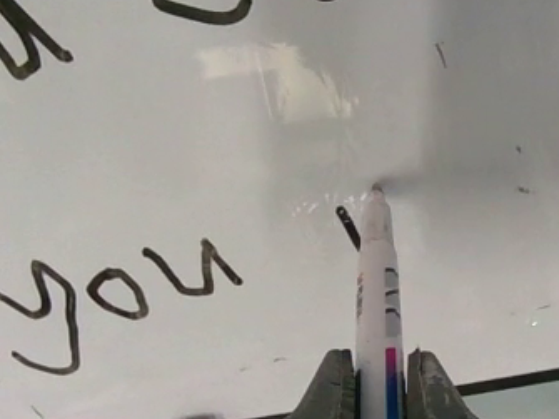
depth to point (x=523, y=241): 202 mm.
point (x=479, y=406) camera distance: 257 mm.
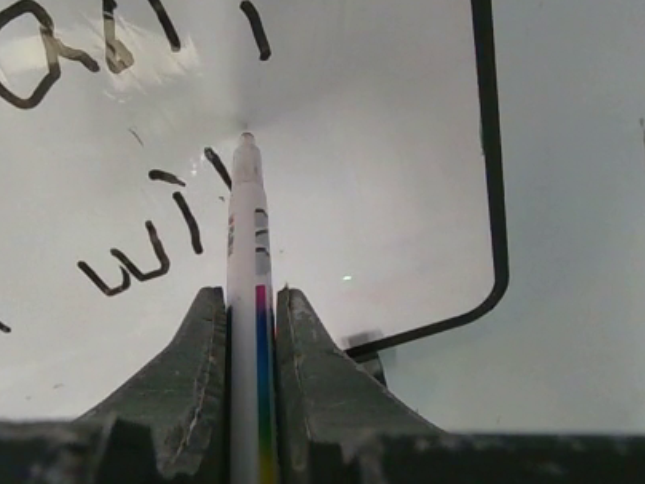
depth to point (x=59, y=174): 202 mm.
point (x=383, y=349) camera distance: 281 mm.
